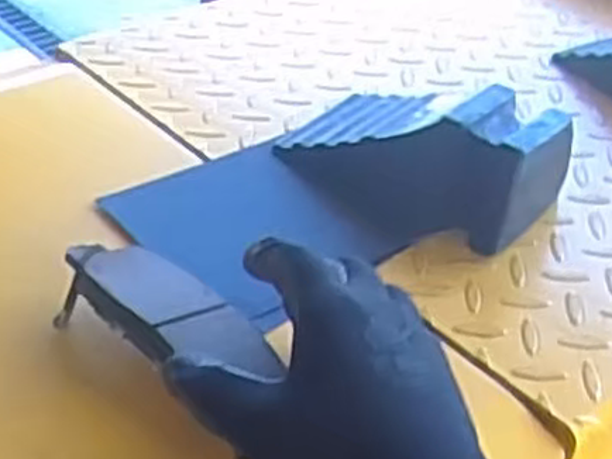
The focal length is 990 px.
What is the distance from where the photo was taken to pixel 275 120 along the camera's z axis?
2.284ft

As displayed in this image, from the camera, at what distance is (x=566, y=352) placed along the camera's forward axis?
19.98 inches

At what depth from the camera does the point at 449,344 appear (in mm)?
512

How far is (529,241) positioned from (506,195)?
0.049 metres

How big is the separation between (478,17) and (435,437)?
570mm

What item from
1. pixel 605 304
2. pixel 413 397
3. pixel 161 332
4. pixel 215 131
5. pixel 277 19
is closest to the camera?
pixel 413 397

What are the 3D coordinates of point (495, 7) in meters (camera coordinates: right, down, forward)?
(0.168, -0.197, 0.881)

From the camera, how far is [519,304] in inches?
21.23

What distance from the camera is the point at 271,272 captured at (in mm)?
439

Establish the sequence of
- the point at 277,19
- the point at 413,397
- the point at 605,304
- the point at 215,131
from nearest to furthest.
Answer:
the point at 413,397, the point at 605,304, the point at 215,131, the point at 277,19

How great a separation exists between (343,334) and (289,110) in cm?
34.2

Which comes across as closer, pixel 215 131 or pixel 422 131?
pixel 422 131

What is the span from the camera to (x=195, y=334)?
475 mm

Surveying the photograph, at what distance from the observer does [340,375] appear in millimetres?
379

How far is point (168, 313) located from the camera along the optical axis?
481 millimetres

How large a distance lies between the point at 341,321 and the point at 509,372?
0.140m

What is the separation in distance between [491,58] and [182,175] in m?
0.299

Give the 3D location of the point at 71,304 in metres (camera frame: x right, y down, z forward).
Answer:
(-0.117, 0.038, 0.505)

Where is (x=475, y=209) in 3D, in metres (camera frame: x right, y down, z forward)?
(0.099, -0.012, 0.573)

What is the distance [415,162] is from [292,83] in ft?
0.580

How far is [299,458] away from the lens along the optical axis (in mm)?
372

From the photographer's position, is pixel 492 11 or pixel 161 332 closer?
pixel 161 332

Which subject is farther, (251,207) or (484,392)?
(251,207)
